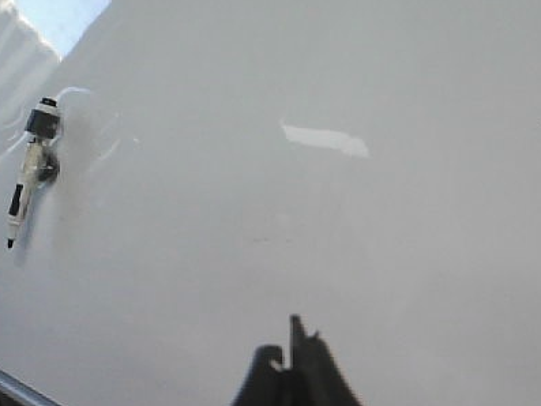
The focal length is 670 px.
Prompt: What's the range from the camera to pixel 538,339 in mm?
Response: The camera is 377 mm from pixel 538,339.

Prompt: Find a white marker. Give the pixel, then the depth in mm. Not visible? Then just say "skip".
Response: 33,172, 608 mm

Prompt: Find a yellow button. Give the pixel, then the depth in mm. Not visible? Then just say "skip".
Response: skip

